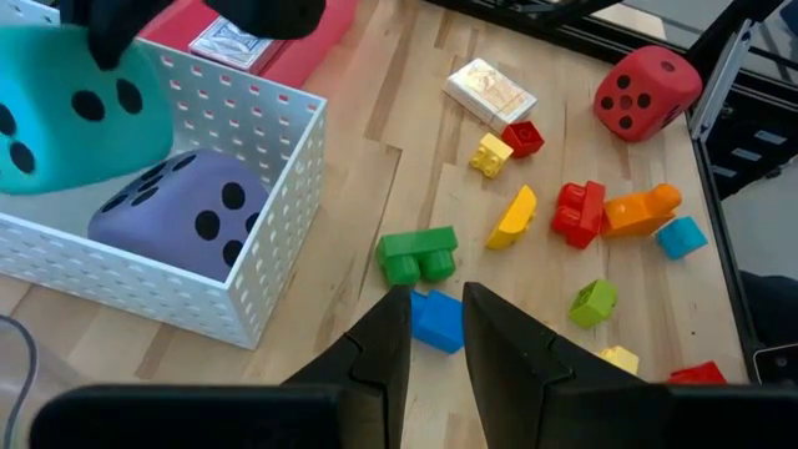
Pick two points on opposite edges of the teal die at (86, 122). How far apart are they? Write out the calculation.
True size ≈ 8.1 cm
Edges: (86, 31), (86, 183)
Size in the image = 183 − 31 = 152 px
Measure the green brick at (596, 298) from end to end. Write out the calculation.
True size ≈ 4.5 cm
Edges: (582, 327), (605, 281)
Size in the image = √((605 − 582)² + (327 − 281)²) = 51 px
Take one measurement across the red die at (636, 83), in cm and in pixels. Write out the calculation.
True size ≈ 9.0 cm
Edges: (617, 64), (672, 118)
Size in the image = √((672 − 617)² + (118 − 64)²) = 77 px
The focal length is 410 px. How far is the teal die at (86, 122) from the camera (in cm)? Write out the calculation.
Distance = focal length × true size ÷ size in the image = 410 × 8.1 ÷ 152 = 21.8 cm
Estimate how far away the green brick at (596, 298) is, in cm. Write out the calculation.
Distance = focal length × true size ÷ size in the image = 410 × 4.5 ÷ 51 = 36.2 cm
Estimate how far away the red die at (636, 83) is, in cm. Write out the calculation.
Distance = focal length × true size ÷ size in the image = 410 × 9.0 ÷ 77 = 47.9 cm
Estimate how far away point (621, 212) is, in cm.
40.1
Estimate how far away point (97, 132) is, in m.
0.22
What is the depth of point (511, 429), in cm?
7.1
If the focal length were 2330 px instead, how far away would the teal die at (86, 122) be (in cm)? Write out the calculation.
Distance = focal length × true size ÷ size in the image = 2330 × 8.1 ÷ 152 = 124.2 cm
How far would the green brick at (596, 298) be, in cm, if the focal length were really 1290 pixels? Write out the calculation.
Distance = focal length × true size ÷ size in the image = 1290 × 4.5 ÷ 51 = 113.8 cm
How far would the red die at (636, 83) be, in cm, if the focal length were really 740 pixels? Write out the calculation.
Distance = focal length × true size ÷ size in the image = 740 × 9.0 ÷ 77 = 86.5 cm
